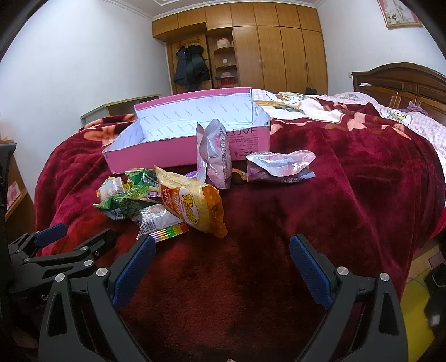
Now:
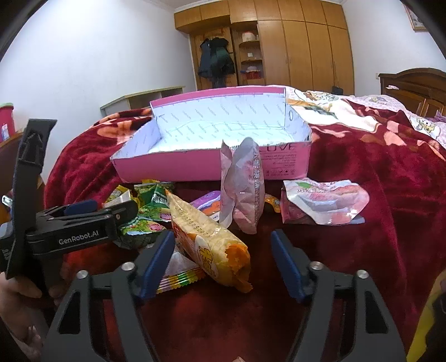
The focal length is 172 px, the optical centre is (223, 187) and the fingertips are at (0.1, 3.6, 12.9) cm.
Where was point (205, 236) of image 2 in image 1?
[187, 186]
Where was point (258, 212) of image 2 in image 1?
[227, 173]
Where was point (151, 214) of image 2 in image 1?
[141, 192]
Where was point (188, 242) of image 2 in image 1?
[174, 198]
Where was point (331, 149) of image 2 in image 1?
[293, 135]
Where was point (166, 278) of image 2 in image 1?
[156, 231]
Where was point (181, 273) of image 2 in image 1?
[168, 226]
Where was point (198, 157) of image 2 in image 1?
[179, 144]
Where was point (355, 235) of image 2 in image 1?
[310, 189]
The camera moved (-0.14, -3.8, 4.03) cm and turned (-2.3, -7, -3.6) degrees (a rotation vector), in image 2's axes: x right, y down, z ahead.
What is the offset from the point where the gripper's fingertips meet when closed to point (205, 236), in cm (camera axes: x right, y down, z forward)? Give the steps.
Match in image 1: (187, 186)
Lens distortion: small
Corrected for the turn = (187, 186) rotated by (2.3, 7, 3.6) degrees = (209, 178)
Parallax in y = 178 - 236 = -58 px
Pixels from centre = 178 - 187 = -9 px
Depth = (focal length · move down - pixels from centre · move ahead) / parallax = (172 · (-3.8) - (-9) · 4.03) / (-58) = (-653.6 - (-36.27)) / (-58) = -617.33 / (-58) = 10.6 cm
Right of the camera ≈ -1.1 cm
Down from the camera ≈ 3.2 cm
Offset = (right, down, depth) - fingertips = (-1.1, 3.2, 10.6) - (0.1, 3.6, 12.9) = (-1.2, -0.4, -2.3) cm
Between the fingers? maybe
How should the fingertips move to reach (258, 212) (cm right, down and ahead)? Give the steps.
Match in image 1: (227, 173)
Lens distortion: small
Corrected for the turn = (227, 173) rotated by (2.3, 7, 3.6) degrees = (249, 167)
Parallax in y = 167 - 212 = -45 px
Pixels from centre = 167 - 187 = -20 px
Depth = (focal length · move down - pixels from centre · move ahead) / parallax = (172 · (-3.8) - (-20) · 4.03) / (-45) = (-653.6 - (-80.6)) / (-45) = -573 / (-45) = 12.7 cm
Right of the camera = (x - centre x) · depth / focal length = (258 - 223) · 12.7 / 172 = 2.6 cm
Down from the camera = (y - centre y) · depth / focal length = (212 - 187) · 12.7 / 172 = 1.8 cm
Offset = (right, down, depth) - fingertips = (2.6, 1.8, 12.7) - (0.1, 3.6, 12.9) = (2.5, -1.8, -0.2) cm
Between the fingers? maybe
